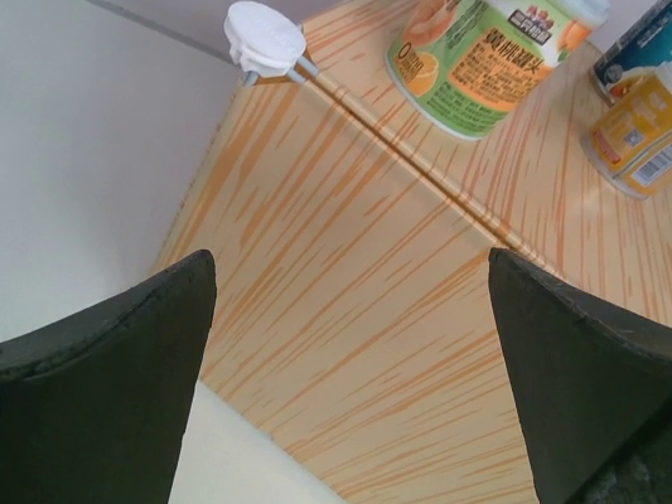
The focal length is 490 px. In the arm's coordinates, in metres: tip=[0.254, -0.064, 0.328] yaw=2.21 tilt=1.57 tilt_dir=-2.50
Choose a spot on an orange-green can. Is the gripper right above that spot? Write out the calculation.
Orange-green can: at (512, 6)
Where the gripper would land: (138, 464)
Error right in the picture ≈ 0.050 m
Error up in the picture ≈ 0.120 m
Picture right, in the arm's axes = (cos(yaw), sin(yaw)) = (cos(2.21), sin(2.21)) = (-0.597, 0.803)
Picture up, in the arm's axes = (-sin(yaw), cos(yaw)) = (-0.803, -0.597)
Move = error right · picture right + error up · picture up = 0.050 · (-0.597, 0.803) + 0.120 · (-0.803, -0.597) = (-0.126, -0.031) m
Goal = tip + move = (0.254, -0.064) + (-0.126, -0.031) = (0.128, -0.095) m
Distance to move = √((-0.126)² + (-0.031)²) = 0.130 m
Lined up (within 0.02 m)? 0.130 ≥ 0.02, so no
